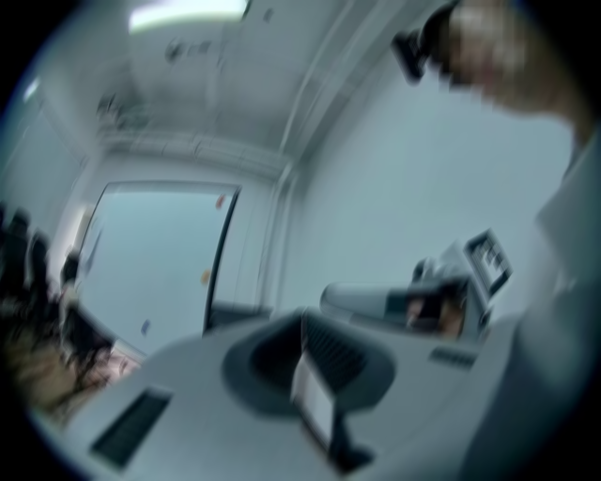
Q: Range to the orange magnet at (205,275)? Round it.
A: 0.49 m.
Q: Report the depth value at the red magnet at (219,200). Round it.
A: 0.59 m.
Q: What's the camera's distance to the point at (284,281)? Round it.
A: 1.69 m.
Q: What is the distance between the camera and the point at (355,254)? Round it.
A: 0.92 m.
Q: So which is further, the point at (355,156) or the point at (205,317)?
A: The point at (355,156).
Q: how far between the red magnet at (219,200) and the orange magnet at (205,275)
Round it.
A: 0.34 m.
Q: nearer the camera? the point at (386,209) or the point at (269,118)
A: The point at (386,209).
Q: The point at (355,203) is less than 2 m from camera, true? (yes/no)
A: Yes.
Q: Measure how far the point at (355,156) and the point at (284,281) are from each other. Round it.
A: 1.54 m.
